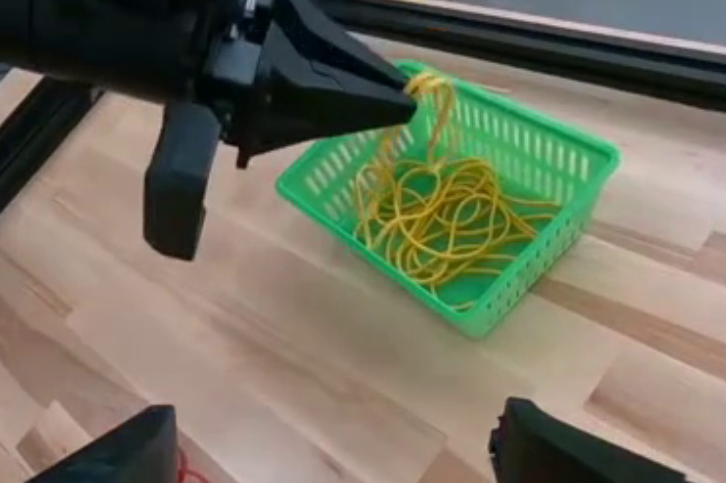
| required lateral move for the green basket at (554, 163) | right |
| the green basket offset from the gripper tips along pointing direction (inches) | 9.6 |
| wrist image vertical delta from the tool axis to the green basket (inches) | up by 0.7 |
